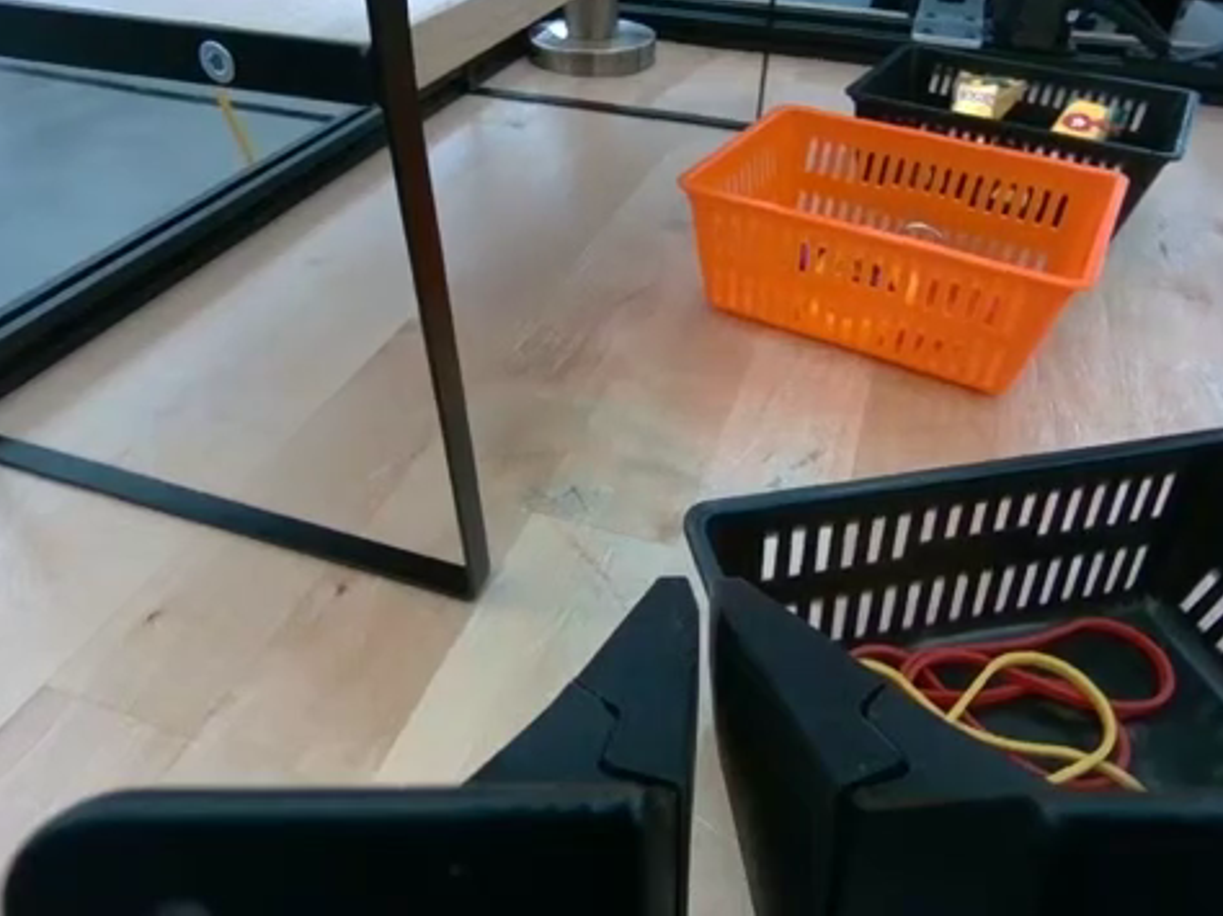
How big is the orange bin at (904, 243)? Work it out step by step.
Physical size ≈ 14.1 cm
Edges: (693, 202), (1080, 288)
Apparent size = √((1080 − 693)² + (288 − 202)²) = 396 px
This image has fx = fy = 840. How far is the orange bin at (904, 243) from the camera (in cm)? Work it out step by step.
Distance from the camera = focal length × physical size / apparent size = 840 × 14.1 / 396 = 29.9 cm
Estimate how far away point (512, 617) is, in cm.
24.2
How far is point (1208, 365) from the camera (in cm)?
34.1
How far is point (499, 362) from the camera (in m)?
0.333
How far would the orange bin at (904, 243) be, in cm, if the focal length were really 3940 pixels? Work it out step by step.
Distance from the camera = focal length × physical size / apparent size = 3940 × 14.1 / 396 = 140.3 cm
